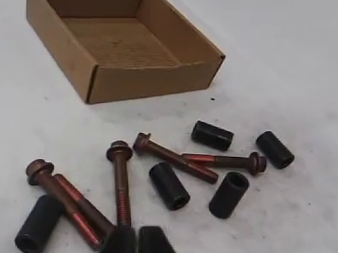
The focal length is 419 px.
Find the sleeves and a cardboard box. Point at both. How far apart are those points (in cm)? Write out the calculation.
Sleeves: at (169, 185), depth ≈ 29.7 cm
Cardboard box: at (148, 82), depth ≈ 38.6 cm
Offset in the image plane ≈ 8.7 cm
Depth offset = 38.6 - 29.7 = 8.9 cm
Total distance = √(offset in the image plane² + depth offset²) = √(8.7² + 8.9²) = 12.4 cm
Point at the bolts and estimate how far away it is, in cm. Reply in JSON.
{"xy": [121, 183], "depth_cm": 29.3}
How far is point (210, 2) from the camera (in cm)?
64.2
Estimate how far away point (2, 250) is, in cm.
23.7
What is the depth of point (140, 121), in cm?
36.5
